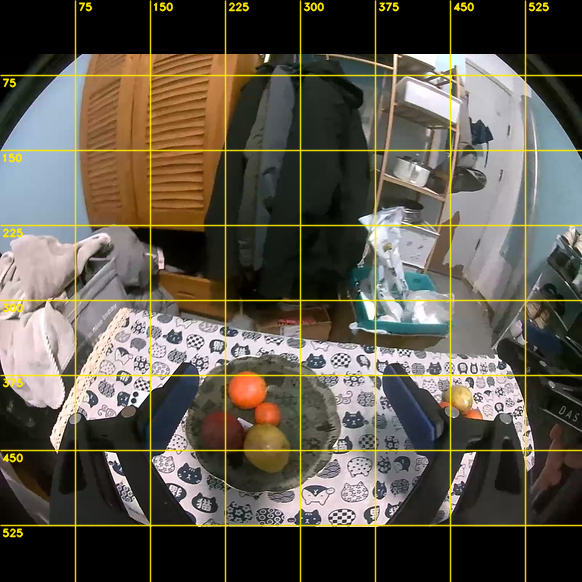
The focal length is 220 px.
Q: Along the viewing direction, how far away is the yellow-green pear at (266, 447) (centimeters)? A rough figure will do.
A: 26 centimetres.
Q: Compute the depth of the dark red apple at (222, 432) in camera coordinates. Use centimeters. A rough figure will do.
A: 27 centimetres.
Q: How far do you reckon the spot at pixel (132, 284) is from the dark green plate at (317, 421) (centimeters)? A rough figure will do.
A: 72 centimetres.
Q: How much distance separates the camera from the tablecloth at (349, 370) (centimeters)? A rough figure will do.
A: 41 centimetres.
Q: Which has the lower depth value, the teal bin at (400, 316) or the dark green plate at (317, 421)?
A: The dark green plate.
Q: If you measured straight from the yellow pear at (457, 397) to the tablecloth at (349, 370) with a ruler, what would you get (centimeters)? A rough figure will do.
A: 26 centimetres.
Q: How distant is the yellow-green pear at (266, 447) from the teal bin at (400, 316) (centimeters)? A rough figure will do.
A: 56 centimetres.
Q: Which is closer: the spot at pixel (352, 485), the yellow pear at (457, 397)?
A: The spot at pixel (352, 485).
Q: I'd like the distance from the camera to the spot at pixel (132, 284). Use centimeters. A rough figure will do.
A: 64 centimetres.
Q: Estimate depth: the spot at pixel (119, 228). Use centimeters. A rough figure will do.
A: 62 centimetres.
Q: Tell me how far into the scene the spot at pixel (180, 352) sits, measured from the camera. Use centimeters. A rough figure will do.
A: 42 centimetres.
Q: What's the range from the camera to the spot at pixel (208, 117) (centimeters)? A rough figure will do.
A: 45 centimetres.
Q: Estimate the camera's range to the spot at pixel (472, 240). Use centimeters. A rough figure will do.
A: 139 centimetres.
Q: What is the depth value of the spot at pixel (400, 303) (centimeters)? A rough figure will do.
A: 65 centimetres.
